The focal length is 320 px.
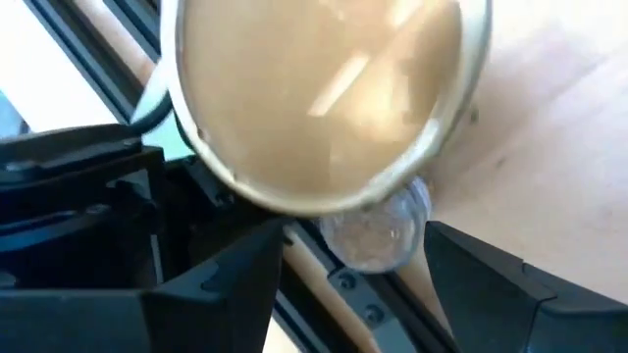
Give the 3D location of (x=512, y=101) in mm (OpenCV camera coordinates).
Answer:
(85, -34, 137)

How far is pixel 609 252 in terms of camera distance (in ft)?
0.45

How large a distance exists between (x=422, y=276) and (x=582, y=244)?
0.07 m

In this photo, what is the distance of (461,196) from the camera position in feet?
0.51

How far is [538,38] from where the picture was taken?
128 millimetres

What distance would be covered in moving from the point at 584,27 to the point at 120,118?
10.12 inches

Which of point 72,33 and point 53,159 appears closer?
point 53,159

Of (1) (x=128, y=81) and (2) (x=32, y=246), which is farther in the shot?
(1) (x=128, y=81)

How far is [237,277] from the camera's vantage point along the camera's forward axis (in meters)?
0.07

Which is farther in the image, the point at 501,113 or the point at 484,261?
the point at 501,113

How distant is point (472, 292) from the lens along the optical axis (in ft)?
0.25

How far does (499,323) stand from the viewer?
67 millimetres

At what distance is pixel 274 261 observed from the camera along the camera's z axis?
3.60 inches

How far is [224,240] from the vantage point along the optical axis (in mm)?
127

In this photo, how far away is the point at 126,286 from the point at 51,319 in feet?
0.14

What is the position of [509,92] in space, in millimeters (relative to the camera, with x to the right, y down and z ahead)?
(83, -38, 136)

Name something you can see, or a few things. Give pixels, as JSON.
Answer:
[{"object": "small round jar", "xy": [378, 230]}]

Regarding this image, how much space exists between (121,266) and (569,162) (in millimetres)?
167
